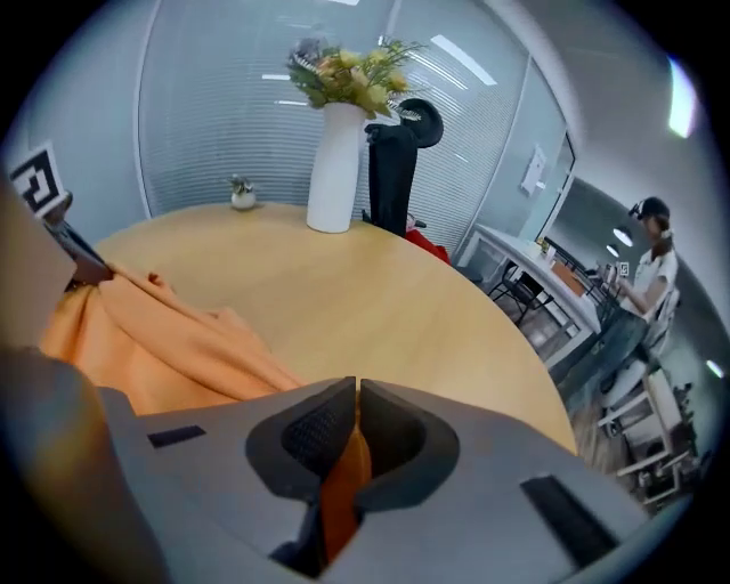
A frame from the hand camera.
Tell which is farther away: the point at (391, 314) or the small potted plant at (241, 195).
small potted plant at (241, 195)
So how far away from us is the point at (392, 288) in this picture? Answer in cm. Just the number.
23.4
Quick one: depth of the black chair at (395, 161)? Answer in cm. Just the number.
37.2
